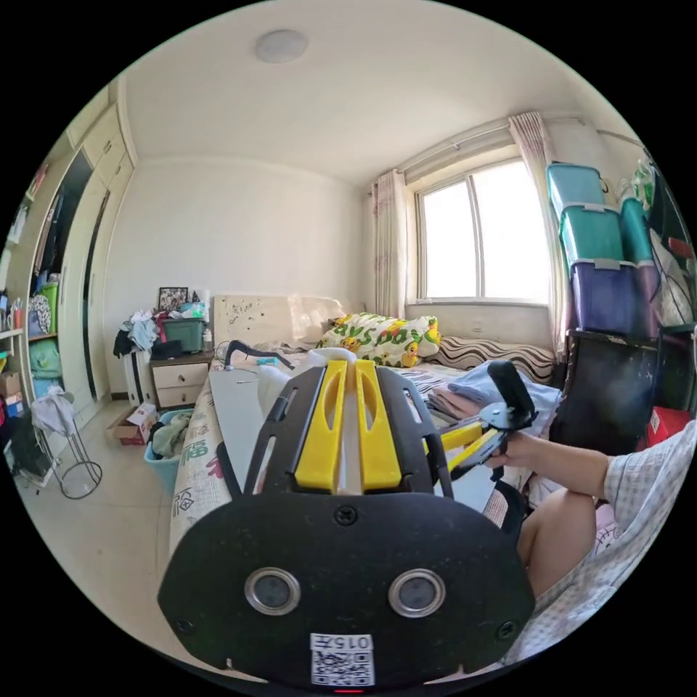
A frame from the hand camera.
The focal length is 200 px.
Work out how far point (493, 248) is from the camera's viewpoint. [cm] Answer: 169.4 centimetres
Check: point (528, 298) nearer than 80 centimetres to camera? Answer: no
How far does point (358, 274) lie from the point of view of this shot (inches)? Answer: 122.4 inches
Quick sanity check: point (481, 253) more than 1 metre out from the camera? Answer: yes
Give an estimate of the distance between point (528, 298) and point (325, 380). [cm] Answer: 213.3 centimetres
